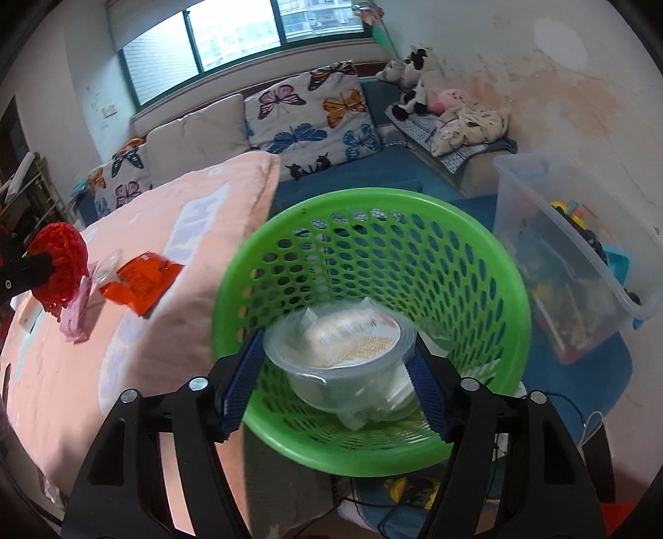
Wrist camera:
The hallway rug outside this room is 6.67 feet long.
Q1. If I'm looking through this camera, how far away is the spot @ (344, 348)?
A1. Around 4.1 inches

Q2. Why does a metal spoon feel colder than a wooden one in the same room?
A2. Metal conducts heat away from your hand faster than wood does, so it feels colder.

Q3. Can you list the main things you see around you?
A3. I see a basket, a clear lidded container, a sofa with cushions, stuffed toys, a see-through bin of odds and ends, some crinkly packaging and a window.

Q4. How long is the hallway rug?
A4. The hallway rug is 6.67 feet long.

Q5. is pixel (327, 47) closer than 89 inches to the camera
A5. Yes

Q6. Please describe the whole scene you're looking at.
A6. I'm looking at a lived-in room with a blue sofa under a window, scattered with cushions, some of them printed with butterflies. In front of me a clear container is held over a green basket, with a pink cloth-covered surface on the left. On the right there are soft toys and a storage bin near a wall with stained, worn paint.

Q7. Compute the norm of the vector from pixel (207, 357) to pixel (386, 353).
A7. Around 6.0 inches

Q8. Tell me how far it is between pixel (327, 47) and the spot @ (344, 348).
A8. Around 79.9 inches

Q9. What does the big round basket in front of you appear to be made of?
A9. Green plastic

